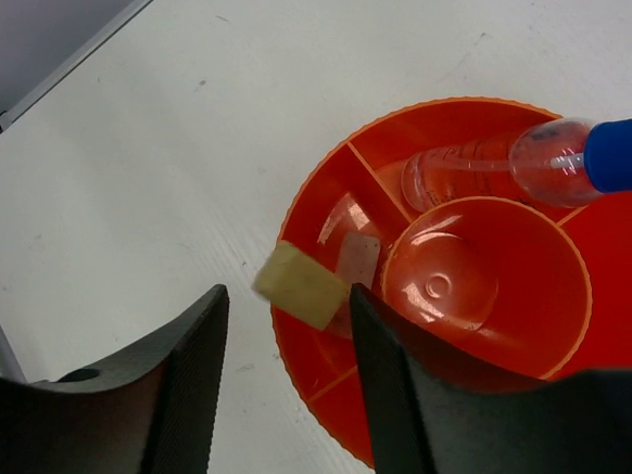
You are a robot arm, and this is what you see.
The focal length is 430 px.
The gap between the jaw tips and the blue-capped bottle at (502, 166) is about 90mm.
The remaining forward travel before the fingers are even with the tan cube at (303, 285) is 9mm.
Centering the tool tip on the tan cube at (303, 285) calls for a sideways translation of 5mm right.
